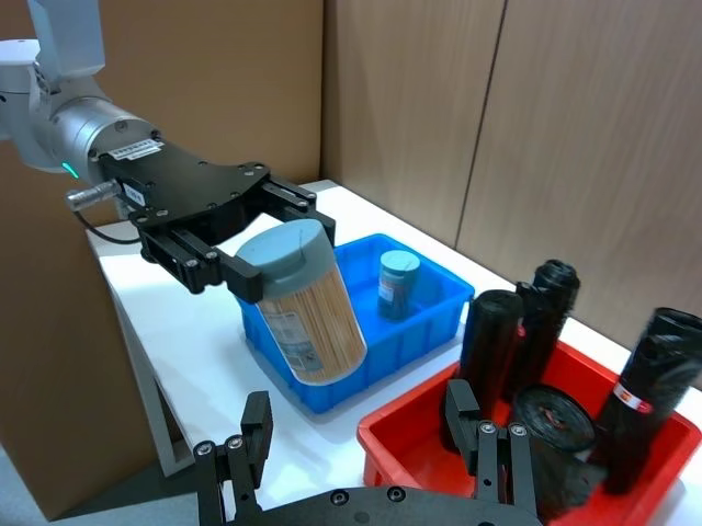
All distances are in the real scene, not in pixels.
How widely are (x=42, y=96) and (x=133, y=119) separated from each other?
0.219 ft

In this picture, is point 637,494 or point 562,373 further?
point 562,373

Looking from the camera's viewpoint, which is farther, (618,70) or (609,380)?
(618,70)

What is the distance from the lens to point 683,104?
17.14 inches

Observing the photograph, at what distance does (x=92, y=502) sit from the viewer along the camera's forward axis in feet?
3.220

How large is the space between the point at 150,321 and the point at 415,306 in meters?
0.337

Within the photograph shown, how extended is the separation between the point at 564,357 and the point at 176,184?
1.289 feet

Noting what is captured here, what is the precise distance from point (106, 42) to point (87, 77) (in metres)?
0.442

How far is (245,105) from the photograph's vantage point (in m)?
0.811

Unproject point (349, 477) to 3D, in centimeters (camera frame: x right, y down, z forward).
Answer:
(0.0, 18.9, 37.9)

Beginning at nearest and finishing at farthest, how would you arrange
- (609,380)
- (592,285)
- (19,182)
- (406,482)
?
(406,482) → (609,380) → (592,285) → (19,182)

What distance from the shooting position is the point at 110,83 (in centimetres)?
66.5

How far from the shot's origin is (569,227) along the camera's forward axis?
1.864 feet

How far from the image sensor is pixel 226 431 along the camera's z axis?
1.350ft

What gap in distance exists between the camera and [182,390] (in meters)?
0.451

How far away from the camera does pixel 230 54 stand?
2.460 feet

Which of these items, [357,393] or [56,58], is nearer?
[56,58]

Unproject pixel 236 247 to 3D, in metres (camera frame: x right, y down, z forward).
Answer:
(-0.186, -0.027, 0.714)

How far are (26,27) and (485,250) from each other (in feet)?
2.353

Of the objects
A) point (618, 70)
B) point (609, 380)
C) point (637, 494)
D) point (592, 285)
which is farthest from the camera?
point (592, 285)

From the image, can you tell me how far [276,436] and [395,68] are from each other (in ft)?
1.989

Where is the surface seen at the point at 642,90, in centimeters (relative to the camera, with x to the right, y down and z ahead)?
(31.6, -18.7, 46.0)

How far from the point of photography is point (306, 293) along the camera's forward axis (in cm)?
21.1
